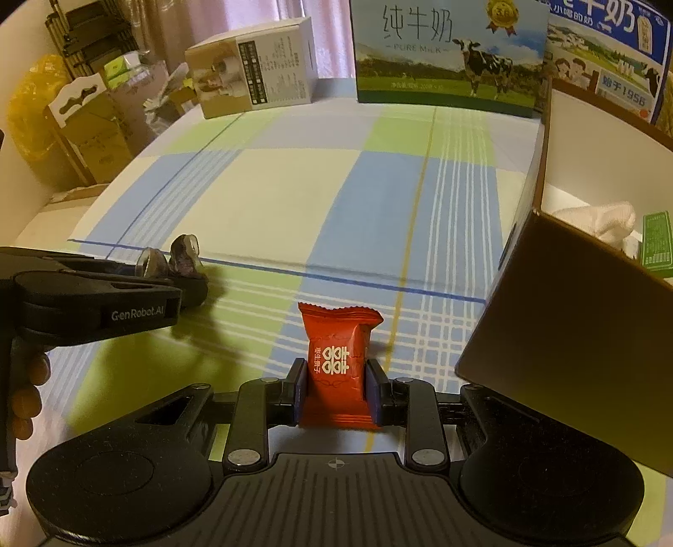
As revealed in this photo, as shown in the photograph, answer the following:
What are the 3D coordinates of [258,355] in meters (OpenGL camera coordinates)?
(-0.049, -0.040, -0.190)

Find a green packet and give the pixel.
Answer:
[656,244]

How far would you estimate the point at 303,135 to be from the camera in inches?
13.90

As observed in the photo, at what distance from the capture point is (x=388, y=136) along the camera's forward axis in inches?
13.11

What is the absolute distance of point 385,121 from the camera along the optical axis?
0.360 metres

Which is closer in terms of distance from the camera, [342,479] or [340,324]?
[342,479]

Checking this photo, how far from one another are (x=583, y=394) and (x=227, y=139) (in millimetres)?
453

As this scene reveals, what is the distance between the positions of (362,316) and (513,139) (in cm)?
34.7

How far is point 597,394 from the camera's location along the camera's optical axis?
10.1cm

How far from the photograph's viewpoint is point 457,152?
0.307 meters

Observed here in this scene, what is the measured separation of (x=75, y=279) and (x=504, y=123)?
48.6 centimetres

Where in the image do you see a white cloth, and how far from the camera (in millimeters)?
(597, 219), 152 millimeters

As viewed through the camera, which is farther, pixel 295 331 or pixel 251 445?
pixel 295 331

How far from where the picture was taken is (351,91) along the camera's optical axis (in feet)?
1.440

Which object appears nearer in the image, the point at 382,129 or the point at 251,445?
the point at 251,445

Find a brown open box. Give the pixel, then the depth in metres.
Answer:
(560, 337), 0.098 metres

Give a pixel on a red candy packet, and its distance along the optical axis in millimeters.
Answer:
[337,358], 135 millimeters

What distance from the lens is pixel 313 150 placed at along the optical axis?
1.078ft

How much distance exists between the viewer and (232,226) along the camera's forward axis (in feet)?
0.872

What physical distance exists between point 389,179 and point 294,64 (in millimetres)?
258

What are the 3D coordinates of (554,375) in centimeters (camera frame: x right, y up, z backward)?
(9.8, -3.8, -11.4)
